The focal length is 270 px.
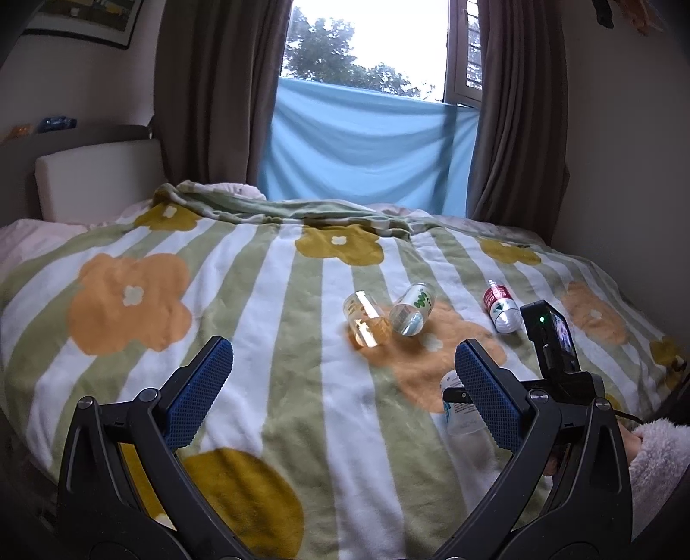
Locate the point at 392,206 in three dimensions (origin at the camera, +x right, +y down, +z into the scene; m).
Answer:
(0.193, -0.248, 1.088)

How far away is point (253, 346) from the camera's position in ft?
1.183

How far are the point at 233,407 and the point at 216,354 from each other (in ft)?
0.730

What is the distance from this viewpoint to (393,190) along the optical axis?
1272 millimetres

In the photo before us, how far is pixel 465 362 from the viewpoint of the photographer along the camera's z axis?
0.101 metres

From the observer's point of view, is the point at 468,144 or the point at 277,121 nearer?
the point at 277,121

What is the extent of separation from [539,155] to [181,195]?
1.603 metres

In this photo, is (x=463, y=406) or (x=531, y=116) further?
(x=531, y=116)

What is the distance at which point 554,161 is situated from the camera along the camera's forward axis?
3.323ft

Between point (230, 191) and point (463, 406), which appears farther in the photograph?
point (230, 191)

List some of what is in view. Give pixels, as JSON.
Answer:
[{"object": "pillow", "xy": [99, 177]}]

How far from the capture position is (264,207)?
0.808m

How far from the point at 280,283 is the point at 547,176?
4.657 feet

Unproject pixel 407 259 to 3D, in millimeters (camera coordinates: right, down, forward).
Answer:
(161, -15, 687)

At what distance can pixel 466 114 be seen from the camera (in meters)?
1.116

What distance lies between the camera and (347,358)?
367 mm

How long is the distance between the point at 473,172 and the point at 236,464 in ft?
4.517

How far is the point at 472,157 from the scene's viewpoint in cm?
114.2
